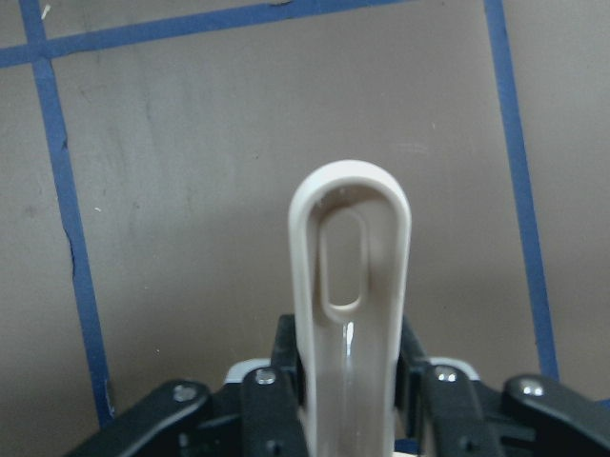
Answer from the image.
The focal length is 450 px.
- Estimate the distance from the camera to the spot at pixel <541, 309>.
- 240 mm
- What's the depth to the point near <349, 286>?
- 237 mm
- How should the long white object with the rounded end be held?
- Grip it firmly by its sides
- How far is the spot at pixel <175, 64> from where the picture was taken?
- 233 mm
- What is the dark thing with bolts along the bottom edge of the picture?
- It is the gripper that the camera is looking past.
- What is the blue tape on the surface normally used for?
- Masking or marking out areas
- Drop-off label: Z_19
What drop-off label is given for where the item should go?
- Z_19
